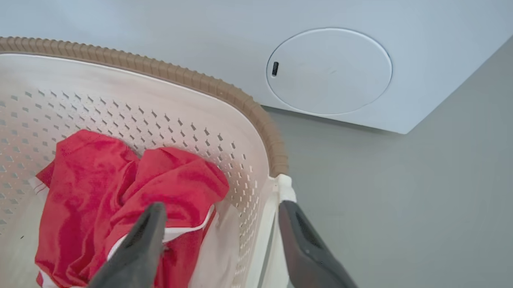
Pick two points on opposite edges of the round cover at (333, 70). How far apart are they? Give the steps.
Physical span ≈ 9.8 cm
Endpoints: (266, 74), (392, 68)
Apparent span = √((392 − 266)² + (74 − 68)²) = 126 px
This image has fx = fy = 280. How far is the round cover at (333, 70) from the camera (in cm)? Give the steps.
Depth = focal length × physical span ÷ apparent span = 280 × 9.8 ÷ 126 = 21.8 cm
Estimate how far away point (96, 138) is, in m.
0.259
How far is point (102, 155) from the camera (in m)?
0.255
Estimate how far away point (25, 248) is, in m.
0.292
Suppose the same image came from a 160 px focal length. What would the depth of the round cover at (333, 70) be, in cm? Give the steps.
Depth = focal length × physical span ÷ apparent span = 160 × 9.8 ÷ 126 = 12.4 cm
